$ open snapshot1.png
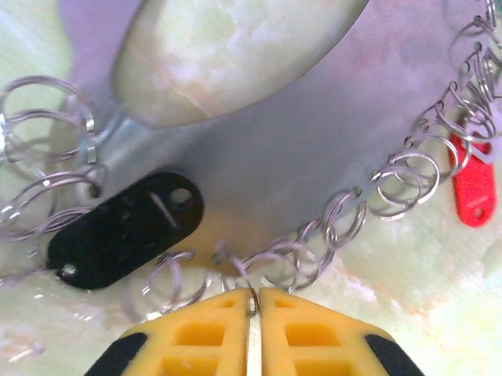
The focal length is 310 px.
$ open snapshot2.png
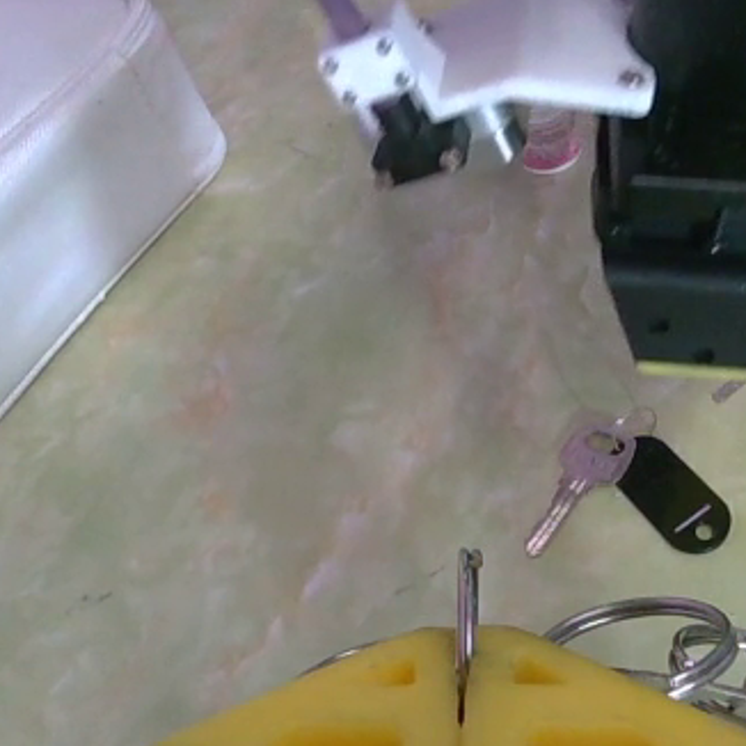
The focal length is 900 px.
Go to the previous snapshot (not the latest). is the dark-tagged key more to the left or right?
left
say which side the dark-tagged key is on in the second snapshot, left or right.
right
